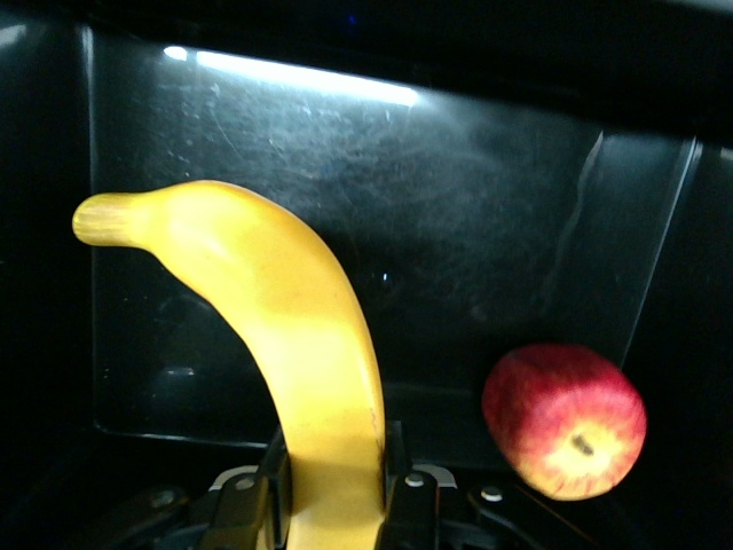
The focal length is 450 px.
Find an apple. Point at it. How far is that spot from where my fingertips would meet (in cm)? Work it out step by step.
Where the fingertips would meet: at (342, 447), depth ≈ 16.4 cm
Apple: at (564, 411), depth ≈ 19.4 cm
Forward = object depth - fingertip depth = 19.4 - 16.4 = 3.0 cm
Right of the fingertips ≈ 9.5 cm
Down from the fingertips ≈ -0.4 cm
Distance = sqrt(forward^2 + right^2 + down^2) = sqrt(3.0^2 + 9.5^2 + (-0.4)^2) = 10.0 cm
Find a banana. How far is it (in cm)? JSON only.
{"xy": [243, 252], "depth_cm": 12.8}
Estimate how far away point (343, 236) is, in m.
0.232
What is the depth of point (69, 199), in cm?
20.3
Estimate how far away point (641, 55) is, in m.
0.164
